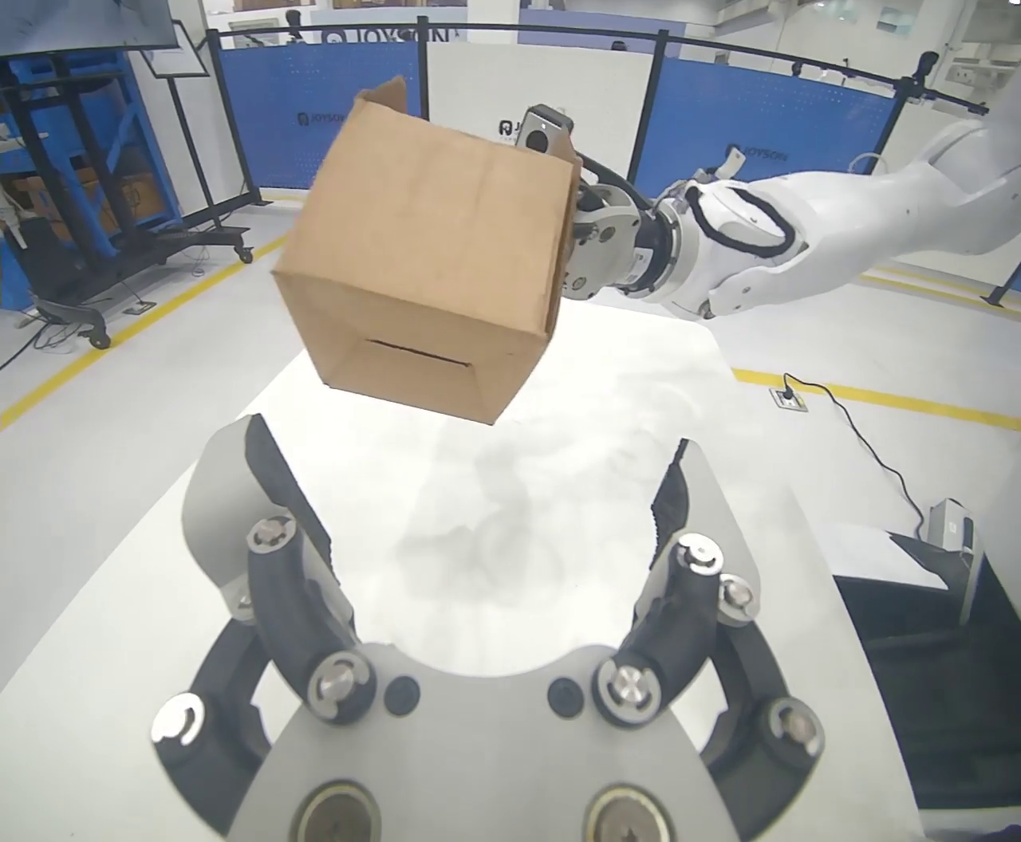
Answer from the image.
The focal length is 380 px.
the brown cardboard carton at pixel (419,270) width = 80 mm
